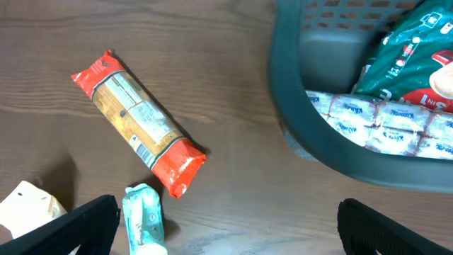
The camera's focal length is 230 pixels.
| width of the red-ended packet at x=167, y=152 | 8.0 cm. |
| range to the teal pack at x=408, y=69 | 30.3 cm. |
